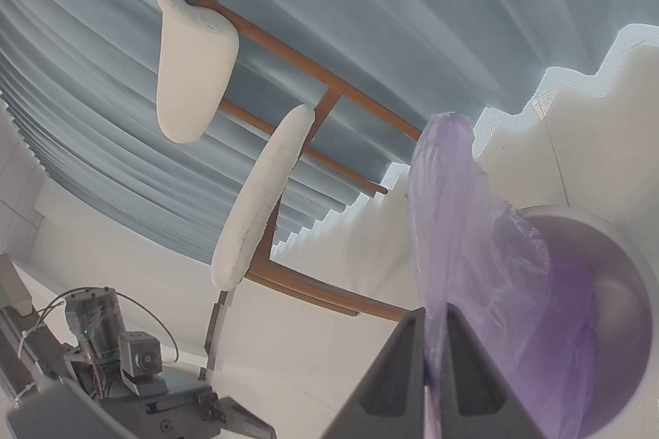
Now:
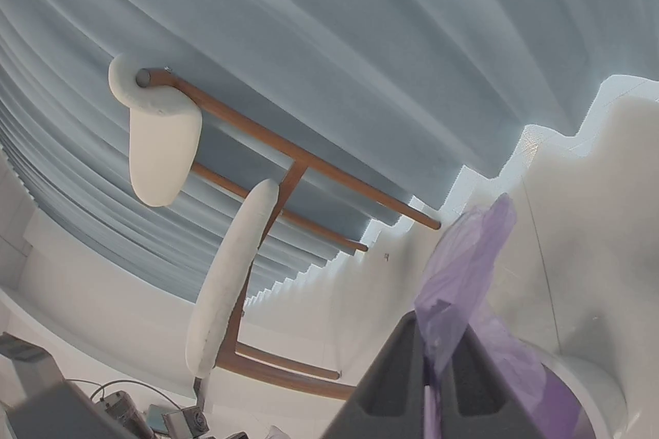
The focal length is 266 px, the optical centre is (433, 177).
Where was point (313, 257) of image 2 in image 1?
[333, 202]
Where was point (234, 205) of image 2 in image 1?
[260, 144]
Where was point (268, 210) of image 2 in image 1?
[308, 126]
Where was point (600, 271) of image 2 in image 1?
[619, 193]
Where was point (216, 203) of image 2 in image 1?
[240, 145]
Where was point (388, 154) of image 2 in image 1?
[418, 88]
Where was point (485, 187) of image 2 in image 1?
[507, 125]
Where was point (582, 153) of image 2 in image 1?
[600, 94]
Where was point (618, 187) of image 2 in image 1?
[634, 121]
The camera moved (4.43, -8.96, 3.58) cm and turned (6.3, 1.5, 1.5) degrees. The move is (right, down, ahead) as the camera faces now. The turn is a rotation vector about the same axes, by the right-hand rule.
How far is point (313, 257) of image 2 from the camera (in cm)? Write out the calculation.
Same point in image 1: (333, 202)
Lens distortion: too large to triangulate
Depth by eye ≈ 98.7 cm
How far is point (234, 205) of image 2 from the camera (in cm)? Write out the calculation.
Same point in image 1: (260, 144)
Lens distortion: too large to triangulate
Depth by eye ≈ 73.8 cm
